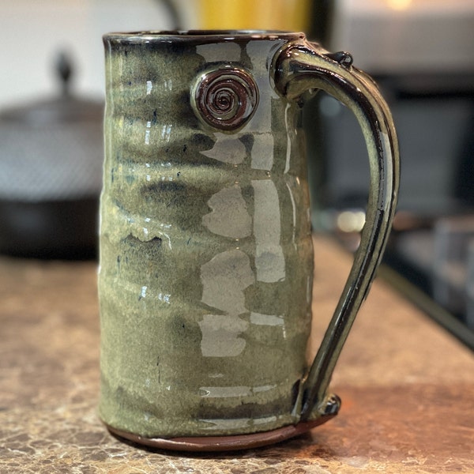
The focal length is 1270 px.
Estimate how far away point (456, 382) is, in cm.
62.0
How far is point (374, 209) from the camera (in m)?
0.498
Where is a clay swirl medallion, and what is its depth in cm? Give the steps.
Location: (226, 98)
Edge pixels: (194, 110), (256, 86)
Size in pixels = √((256 − 194)² + (110 − 86)²) = 66 px
True size ≈ 2.5 cm
Distance from the camera = focal length × true size / size in pixels = 1270 × 2.5 / 66 = 48.1 cm
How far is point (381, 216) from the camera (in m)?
0.498
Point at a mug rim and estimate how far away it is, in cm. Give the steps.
Location: (202, 35)
Edge pixels: (103, 35), (305, 35)
Size in pixels = 305 − 103 = 202 px
True size ≈ 7.9 cm
Distance from the camera = focal length × true size / size in pixels = 1270 × 7.9 / 202 = 49.7 cm
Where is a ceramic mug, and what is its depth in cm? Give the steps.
Location: (222, 236)
Edge pixels: (206, 448), (238, 31)
Size in pixels = √((238 − 206)² + (448 − 31)²) = 418 px
True size ≈ 16.7 cm
Distance from the camera = focal length × true size / size in pixels = 1270 × 16.7 / 418 = 50.7 cm
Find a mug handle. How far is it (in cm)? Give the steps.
Location: (380, 205)
Edge pixels: (336, 410), (342, 53)
Size in pixels = √((342 − 336)² + (410 − 53)²) = 357 px
True size ≈ 13.9 cm
Distance from the camera = focal length × true size / size in pixels = 1270 × 13.9 / 357 = 49.4 cm
